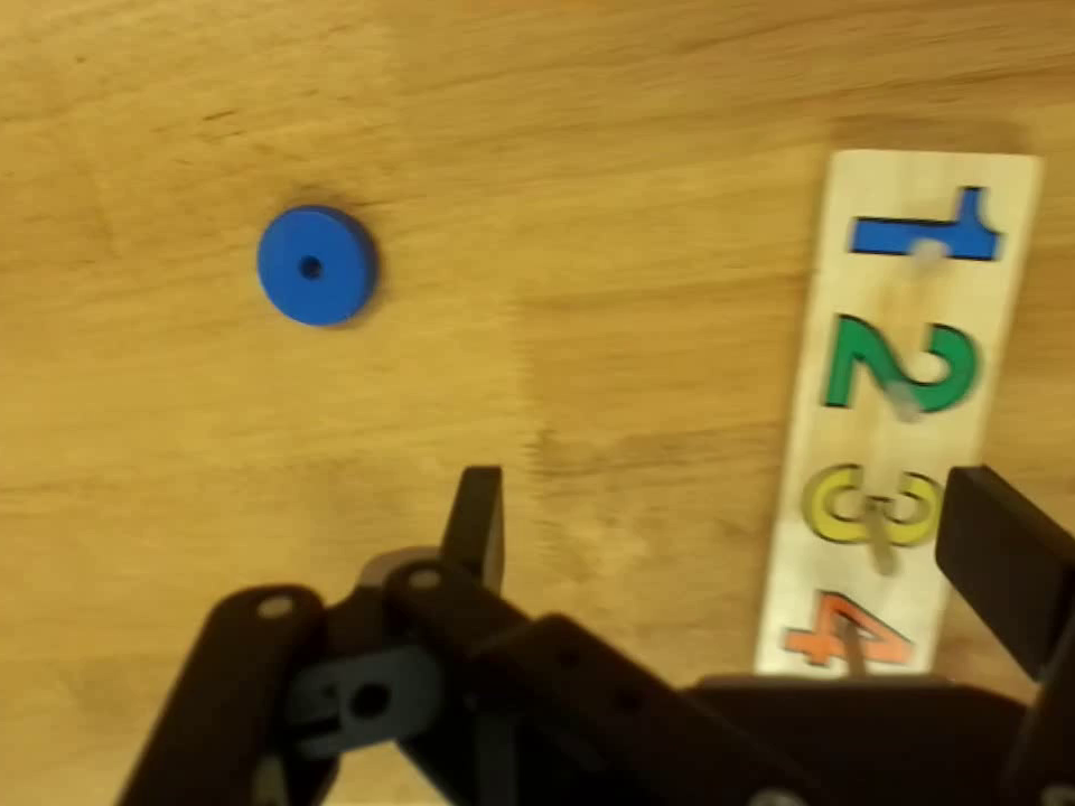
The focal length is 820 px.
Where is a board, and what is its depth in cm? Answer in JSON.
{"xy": [924, 225], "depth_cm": 23.1}
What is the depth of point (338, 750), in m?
0.112
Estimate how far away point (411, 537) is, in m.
0.297
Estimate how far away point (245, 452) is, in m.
0.298
